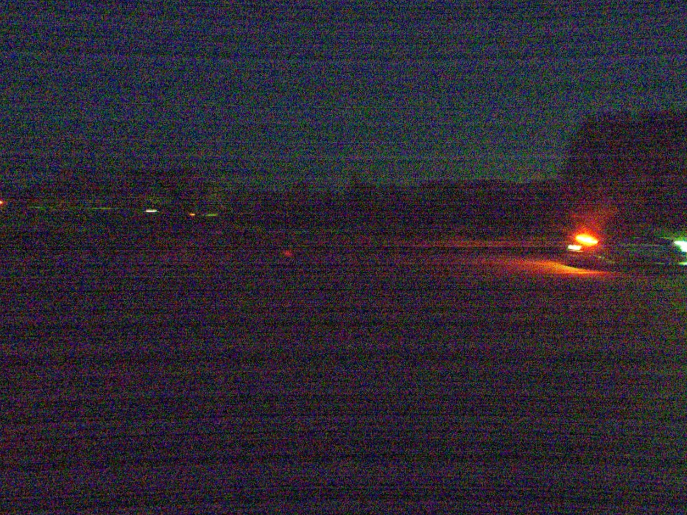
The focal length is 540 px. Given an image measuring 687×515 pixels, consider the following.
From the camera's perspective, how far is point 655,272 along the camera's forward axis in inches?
718

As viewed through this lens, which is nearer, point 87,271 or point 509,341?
point 509,341

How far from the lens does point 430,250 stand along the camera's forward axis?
87.6ft

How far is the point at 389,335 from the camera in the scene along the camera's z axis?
25.9 ft

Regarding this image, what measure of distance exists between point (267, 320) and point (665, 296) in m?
10.6

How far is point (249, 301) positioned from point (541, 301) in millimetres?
6719

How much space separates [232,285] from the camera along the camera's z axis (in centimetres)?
1454

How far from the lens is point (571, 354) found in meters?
6.63

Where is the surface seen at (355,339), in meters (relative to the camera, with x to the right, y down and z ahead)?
(0.19, 1.13, 7.89)

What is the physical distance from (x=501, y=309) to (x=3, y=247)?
25.0 meters

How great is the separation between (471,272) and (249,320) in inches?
427

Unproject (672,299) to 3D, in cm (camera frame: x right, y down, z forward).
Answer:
(727, 89, 1131)

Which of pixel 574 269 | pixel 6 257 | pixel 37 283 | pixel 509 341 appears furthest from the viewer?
pixel 6 257

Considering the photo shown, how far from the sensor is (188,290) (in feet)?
46.6

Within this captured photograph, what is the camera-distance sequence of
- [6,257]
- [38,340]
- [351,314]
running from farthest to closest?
1. [6,257]
2. [351,314]
3. [38,340]

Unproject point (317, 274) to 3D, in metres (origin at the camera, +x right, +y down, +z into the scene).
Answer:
(-0.84, 0.54, 17.99)

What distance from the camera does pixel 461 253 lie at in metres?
26.3

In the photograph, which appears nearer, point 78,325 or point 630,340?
point 630,340

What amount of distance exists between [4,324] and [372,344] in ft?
19.3

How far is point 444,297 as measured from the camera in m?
13.7

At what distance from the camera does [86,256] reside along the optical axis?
83.5 ft

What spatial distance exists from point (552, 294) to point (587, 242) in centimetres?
706

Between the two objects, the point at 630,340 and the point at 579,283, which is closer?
the point at 630,340
